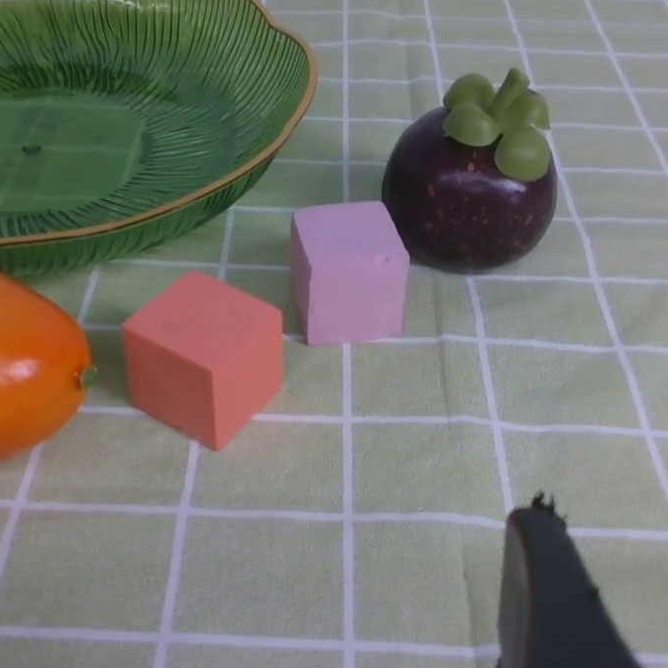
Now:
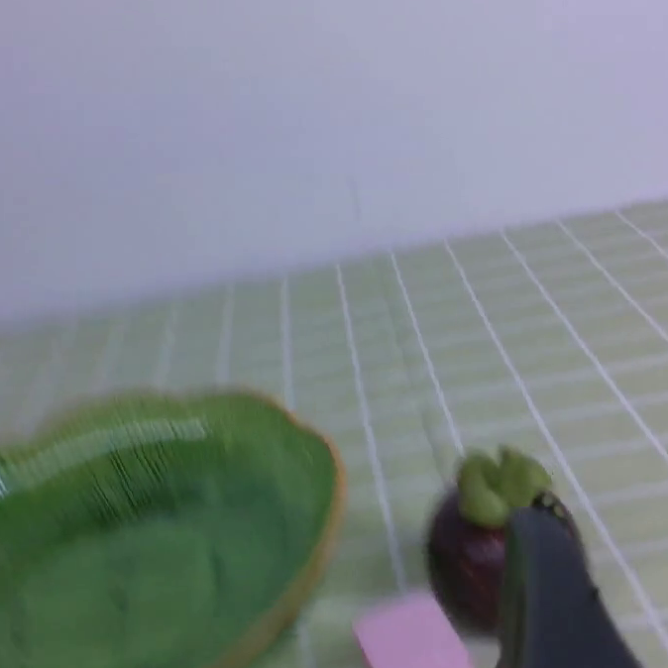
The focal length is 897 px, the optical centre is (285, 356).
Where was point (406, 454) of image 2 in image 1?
[380, 87]
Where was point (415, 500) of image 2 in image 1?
[381, 135]
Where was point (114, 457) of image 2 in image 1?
[48, 11]
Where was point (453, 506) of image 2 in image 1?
[433, 124]
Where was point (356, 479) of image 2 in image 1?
[319, 100]
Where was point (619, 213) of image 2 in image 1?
out of view
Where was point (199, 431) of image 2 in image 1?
[155, 4]
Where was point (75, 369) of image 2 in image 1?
out of view
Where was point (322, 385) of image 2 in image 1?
[302, 0]
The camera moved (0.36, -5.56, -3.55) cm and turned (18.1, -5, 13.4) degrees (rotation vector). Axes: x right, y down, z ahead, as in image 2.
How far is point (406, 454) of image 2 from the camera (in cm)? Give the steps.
Match in image 1: (380, 87)
Lens distortion: small
With the camera's turn undone = (380, 87) rotated by (-18.1, 5, -13.4) degrees = (423, 351)
Parallax in y = 351 - 454 = -103 px
Pixels from centre = 351 - 356 = -5 px
Depth = (focal length × move down - pixels from centre × move ahead) / parallax = (897 × (-5.56) - (-5) × (-3.55)) / (-103) = (-4987.32 - 17.75) / (-103) = -5005.07 / (-103) = 48.6 cm
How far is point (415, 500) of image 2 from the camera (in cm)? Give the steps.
Match in image 1: (381, 135)
Lens distortion: small
With the camera's turn undone = (381, 135) rotated by (-18.1, 5, -13.4) degrees = (437, 395)
Parallax in y = 395 - 500 = -105 px
Pixels from centre = 395 - 356 = 39 px
Depth = (focal length × move down - pixels from centre × move ahead) / parallax = (897 × (-5.56) - 39 × (-3.55)) / (-105) = (-4987.32 - (-138.45)) / (-105) = -4848.87 / (-105) = 46.2 cm
